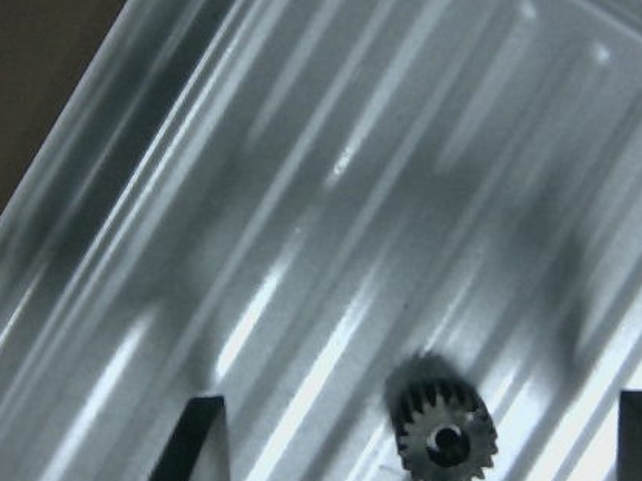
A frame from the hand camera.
the gear alignment move from the gripper's centerline: right 0.7 cm / down 0.5 cm
